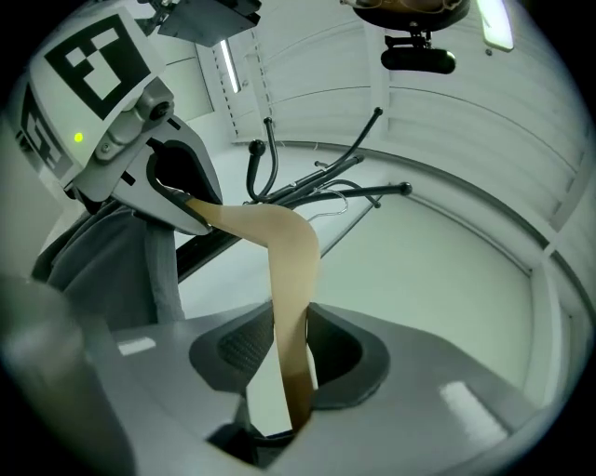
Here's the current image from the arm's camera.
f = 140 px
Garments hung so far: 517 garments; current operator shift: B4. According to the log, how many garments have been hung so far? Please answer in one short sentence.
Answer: A total of 517 garments have been hung so far.
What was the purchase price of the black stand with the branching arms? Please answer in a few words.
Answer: The photo cannot tell.
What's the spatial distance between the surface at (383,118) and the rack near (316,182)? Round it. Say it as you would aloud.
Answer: one hundred thirty-four centimetres
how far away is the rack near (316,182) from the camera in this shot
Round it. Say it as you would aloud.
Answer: thirty centimetres
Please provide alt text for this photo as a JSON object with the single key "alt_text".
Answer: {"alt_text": "Fisheye view of a beige curved object in front of a black branching stand, with a device bearing black-and-white square markers on the left."}
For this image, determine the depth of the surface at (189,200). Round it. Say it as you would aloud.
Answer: fourteen centimetres
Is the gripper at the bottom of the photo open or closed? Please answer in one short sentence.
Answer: The gripper is closed around a beige, curved object.
